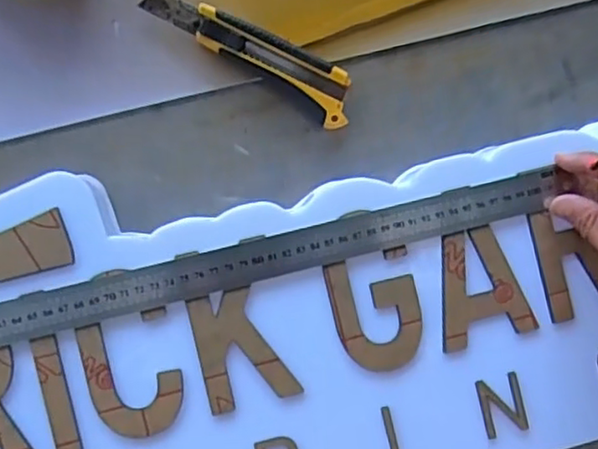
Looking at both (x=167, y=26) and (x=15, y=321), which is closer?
(x=15, y=321)

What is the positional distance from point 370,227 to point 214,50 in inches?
6.98

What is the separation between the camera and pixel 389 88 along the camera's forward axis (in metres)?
0.52

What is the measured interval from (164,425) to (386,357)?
0.513 feet

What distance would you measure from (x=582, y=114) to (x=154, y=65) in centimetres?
34.6

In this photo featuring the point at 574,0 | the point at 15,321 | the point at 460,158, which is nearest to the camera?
the point at 15,321

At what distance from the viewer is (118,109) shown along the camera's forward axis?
0.50 m

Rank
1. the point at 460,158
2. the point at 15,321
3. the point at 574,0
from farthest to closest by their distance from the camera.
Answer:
the point at 574,0 > the point at 460,158 > the point at 15,321

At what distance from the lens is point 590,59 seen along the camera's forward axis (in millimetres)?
540

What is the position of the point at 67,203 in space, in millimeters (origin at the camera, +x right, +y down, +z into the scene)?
(-152, -13, 429)

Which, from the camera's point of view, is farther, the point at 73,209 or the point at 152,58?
the point at 152,58

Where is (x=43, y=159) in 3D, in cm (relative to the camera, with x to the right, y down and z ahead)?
(-19.4, -4.9, 49.7)

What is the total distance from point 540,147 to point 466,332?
0.468ft

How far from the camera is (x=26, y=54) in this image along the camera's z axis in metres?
0.49

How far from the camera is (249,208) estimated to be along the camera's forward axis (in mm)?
453

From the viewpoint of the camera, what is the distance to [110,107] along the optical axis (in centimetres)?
50.1

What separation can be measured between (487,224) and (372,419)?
157mm

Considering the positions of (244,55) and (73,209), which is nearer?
(73,209)

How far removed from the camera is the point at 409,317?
456 millimetres

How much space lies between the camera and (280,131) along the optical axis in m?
0.51

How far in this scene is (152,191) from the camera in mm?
499

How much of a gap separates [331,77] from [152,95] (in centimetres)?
13.8

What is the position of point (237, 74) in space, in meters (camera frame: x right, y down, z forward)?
(-0.047, -0.116, 0.503)
